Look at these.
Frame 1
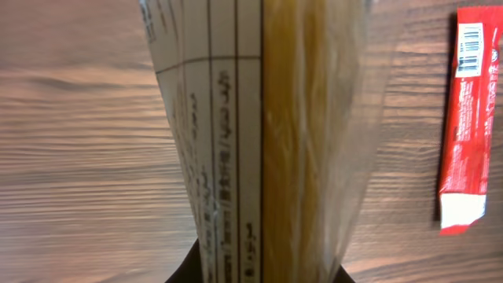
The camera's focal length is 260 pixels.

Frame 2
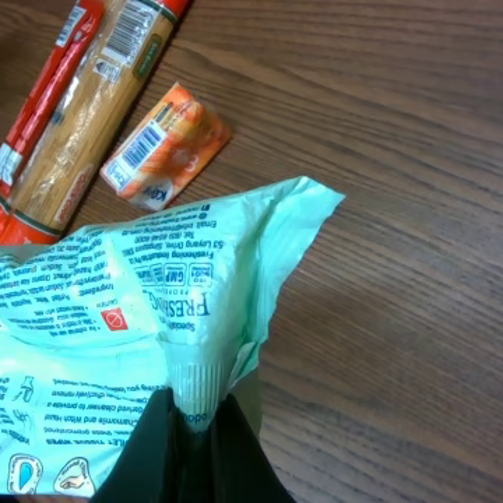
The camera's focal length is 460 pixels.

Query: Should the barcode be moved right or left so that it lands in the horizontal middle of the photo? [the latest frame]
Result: right
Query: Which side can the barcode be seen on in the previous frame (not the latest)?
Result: right
